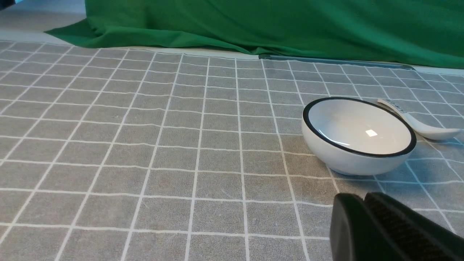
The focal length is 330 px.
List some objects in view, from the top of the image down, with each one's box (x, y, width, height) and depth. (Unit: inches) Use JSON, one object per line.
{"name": "green cloth", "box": [46, 0, 418, 69], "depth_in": 24.1}
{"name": "white bowl", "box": [302, 97, 115, 78], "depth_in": 14.7}
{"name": "white spoon", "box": [377, 99, 85, 41], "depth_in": 16.5}

